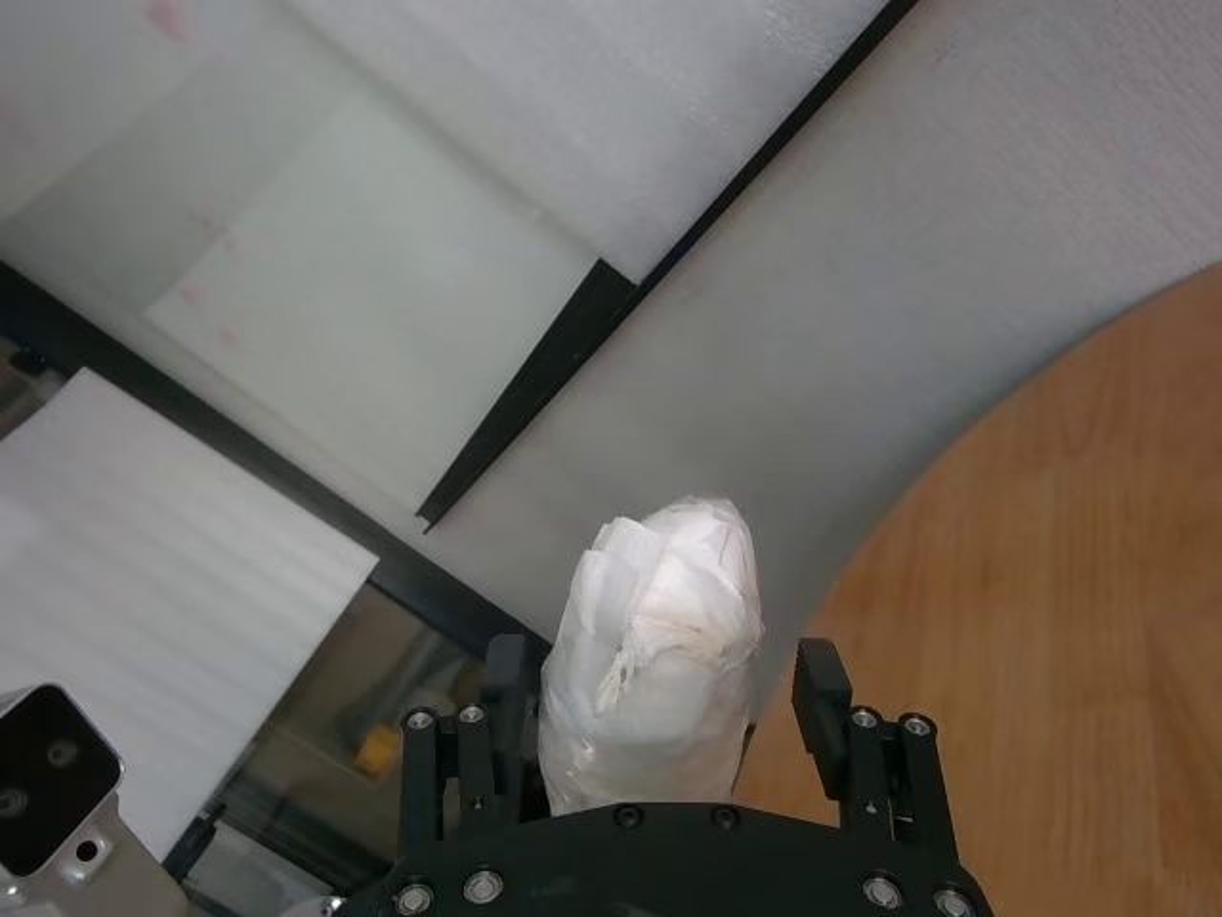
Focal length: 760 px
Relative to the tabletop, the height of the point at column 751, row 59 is 29 cm.
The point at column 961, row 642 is 0 cm above the tabletop.
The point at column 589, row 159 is 35 cm above the tabletop.
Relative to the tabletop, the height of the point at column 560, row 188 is 35 cm.
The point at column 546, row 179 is 37 cm above the tabletop.
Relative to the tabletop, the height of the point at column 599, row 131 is 35 cm.
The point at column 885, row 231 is 14 cm above the tabletop.
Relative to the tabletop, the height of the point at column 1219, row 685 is 0 cm.
